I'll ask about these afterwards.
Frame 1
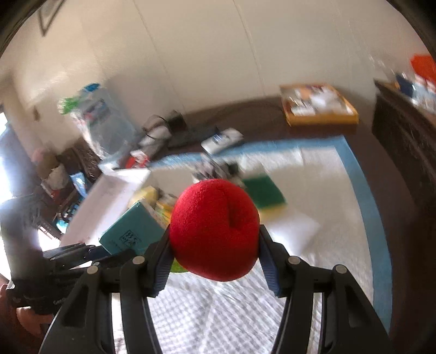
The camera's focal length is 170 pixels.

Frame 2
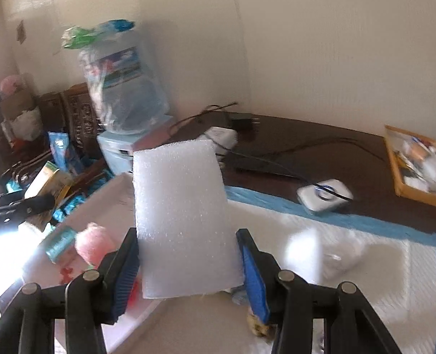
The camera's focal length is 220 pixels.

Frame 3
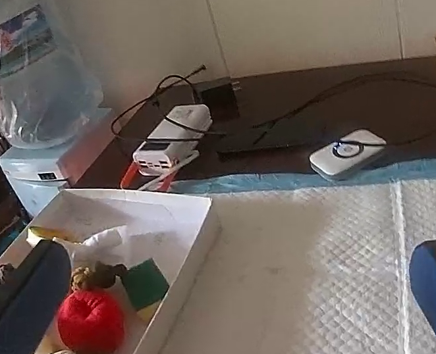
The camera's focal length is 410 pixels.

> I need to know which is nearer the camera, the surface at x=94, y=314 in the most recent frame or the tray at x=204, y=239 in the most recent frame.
The surface at x=94, y=314 in the most recent frame sits closer.
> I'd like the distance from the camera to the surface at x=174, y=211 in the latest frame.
Close to 493 millimetres.
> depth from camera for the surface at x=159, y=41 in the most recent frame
Maybe 892 millimetres.
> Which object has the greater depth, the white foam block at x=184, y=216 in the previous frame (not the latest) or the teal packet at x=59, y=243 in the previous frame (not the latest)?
The teal packet is more distant.
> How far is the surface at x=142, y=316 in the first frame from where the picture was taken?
The depth is 42 millimetres.
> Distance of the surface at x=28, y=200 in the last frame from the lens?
That's 982 millimetres.
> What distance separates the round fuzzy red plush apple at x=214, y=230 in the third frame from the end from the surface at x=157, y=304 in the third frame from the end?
Looks like 189 millimetres.
